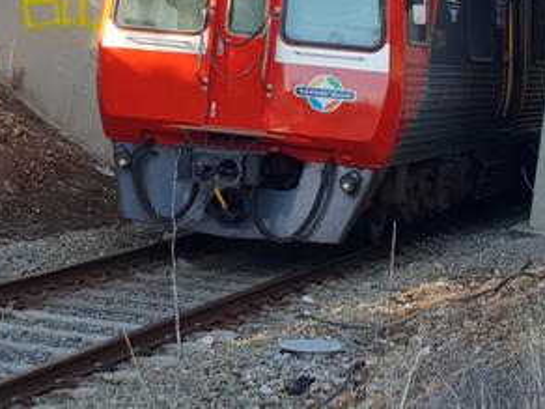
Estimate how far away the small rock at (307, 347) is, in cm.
814.8
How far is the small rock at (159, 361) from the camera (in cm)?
794.7
